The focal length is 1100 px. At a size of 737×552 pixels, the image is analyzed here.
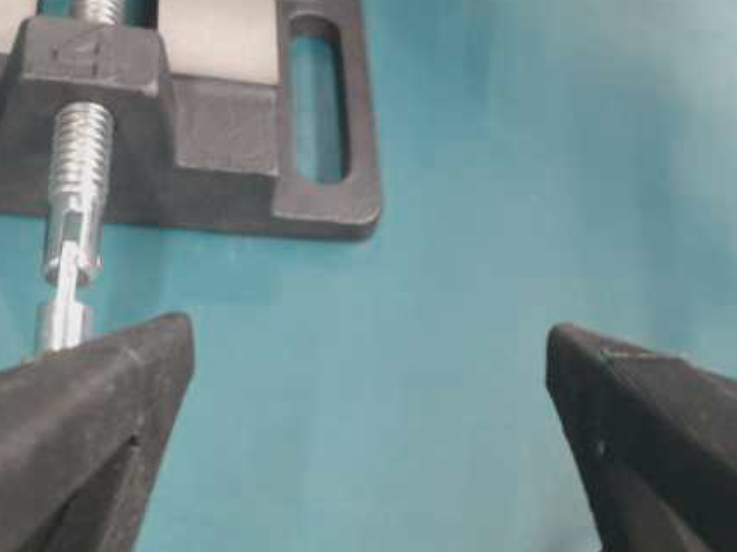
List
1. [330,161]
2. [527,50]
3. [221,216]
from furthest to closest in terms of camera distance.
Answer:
1. [527,50]
2. [330,161]
3. [221,216]

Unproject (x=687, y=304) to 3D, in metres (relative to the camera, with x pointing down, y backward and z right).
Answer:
(0.008, -0.323, 0.094)

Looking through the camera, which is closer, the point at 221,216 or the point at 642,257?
the point at 221,216

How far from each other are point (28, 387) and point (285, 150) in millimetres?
188

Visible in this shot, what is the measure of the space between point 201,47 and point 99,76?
5.1 cm

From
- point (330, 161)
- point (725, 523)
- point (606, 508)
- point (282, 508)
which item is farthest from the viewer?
point (330, 161)

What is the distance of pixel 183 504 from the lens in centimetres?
24.9

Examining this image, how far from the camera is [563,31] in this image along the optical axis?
377 millimetres

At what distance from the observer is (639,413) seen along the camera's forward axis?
0.409 ft

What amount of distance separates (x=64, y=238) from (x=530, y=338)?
13.3 centimetres

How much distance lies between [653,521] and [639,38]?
0.282m

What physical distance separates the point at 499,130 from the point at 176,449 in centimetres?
14.9

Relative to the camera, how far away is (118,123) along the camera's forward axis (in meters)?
0.254

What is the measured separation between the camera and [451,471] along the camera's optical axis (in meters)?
0.272

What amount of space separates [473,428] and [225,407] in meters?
0.064

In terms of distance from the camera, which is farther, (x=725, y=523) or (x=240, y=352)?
(x=240, y=352)

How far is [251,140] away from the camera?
27.9 cm

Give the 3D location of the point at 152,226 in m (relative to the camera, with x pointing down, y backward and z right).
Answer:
(-0.013, -0.287, -0.057)

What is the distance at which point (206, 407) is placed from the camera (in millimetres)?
264

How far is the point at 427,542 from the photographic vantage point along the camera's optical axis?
26.0cm

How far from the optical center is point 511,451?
280 millimetres

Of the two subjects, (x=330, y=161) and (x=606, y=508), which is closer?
(x=606, y=508)

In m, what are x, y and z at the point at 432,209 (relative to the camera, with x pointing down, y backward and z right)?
(-0.019, -0.317, 0.018)
